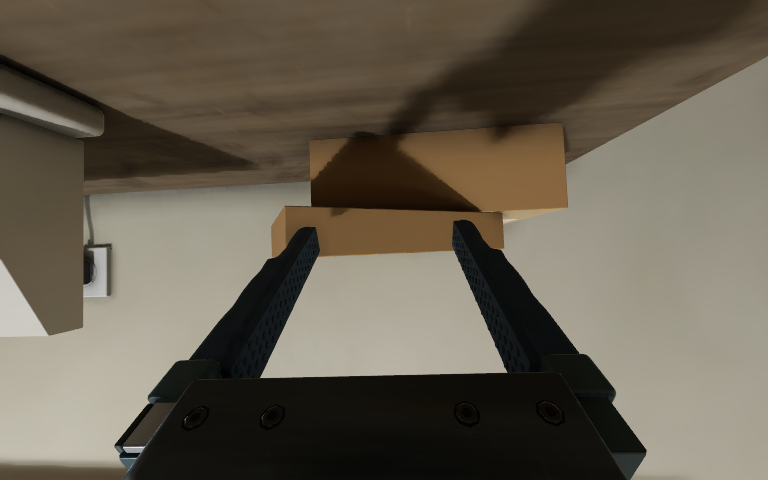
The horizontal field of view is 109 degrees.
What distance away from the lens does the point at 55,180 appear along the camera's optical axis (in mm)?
189

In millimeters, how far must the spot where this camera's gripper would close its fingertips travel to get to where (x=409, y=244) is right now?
58

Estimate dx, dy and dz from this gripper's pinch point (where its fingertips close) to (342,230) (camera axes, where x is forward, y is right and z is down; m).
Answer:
(0.031, -0.030, -0.004)

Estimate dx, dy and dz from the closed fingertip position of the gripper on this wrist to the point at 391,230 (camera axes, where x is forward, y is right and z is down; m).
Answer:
(0.047, 0.005, -0.005)

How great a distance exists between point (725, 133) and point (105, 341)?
1.020 meters

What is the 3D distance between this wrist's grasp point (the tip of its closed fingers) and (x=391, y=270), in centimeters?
27.1

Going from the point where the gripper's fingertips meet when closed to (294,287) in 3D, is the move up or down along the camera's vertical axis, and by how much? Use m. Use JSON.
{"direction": "down", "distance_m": 0.024}

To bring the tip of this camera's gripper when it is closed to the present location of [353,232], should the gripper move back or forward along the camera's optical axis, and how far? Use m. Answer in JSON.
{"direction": "forward", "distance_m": 0.034}

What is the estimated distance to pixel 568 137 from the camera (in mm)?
295

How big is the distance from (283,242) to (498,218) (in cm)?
19.5

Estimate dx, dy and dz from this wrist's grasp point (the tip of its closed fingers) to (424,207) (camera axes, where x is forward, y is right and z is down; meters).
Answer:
(0.095, 0.038, -0.028)

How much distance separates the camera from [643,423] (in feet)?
1.300

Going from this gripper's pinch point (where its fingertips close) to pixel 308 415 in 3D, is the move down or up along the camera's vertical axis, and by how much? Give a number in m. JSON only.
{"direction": "down", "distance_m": 0.036}

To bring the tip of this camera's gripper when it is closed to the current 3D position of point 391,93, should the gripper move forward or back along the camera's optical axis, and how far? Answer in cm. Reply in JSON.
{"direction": "forward", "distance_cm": 3.1}

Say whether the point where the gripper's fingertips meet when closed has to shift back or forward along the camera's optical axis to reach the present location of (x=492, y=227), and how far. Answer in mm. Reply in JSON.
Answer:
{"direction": "forward", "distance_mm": 93}

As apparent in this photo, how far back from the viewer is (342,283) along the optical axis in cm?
44.0

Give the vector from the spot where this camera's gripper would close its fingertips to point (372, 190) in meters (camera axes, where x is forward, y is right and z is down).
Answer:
(0.100, -0.012, -0.045)

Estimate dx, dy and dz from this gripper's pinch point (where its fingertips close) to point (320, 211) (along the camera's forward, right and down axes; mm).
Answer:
(24, -44, -17)

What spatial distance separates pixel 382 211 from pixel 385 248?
2.8 cm

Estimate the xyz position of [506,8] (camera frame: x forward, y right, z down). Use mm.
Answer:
(131, 58, -110)
